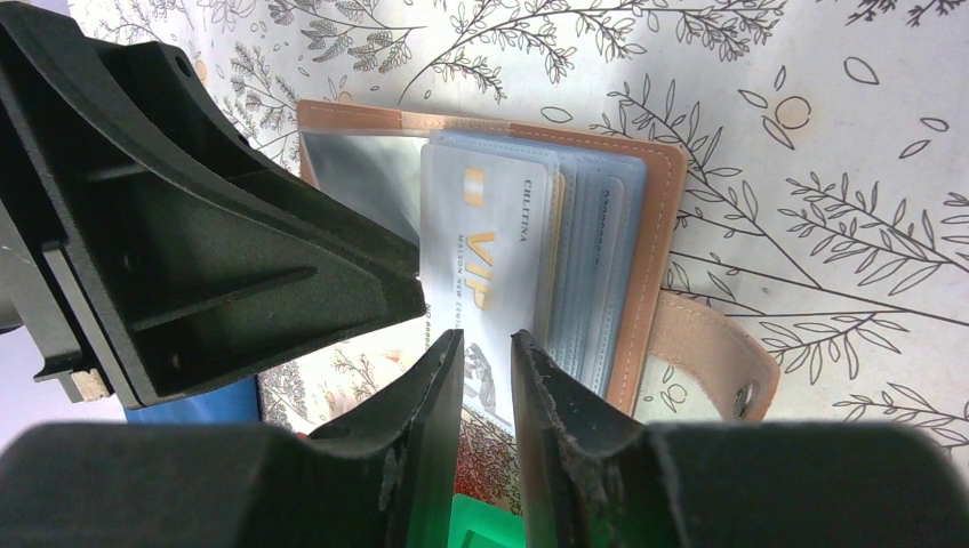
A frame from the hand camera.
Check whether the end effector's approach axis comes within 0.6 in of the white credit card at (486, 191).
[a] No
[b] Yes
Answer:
a
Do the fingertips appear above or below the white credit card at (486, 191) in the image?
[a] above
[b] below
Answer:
b
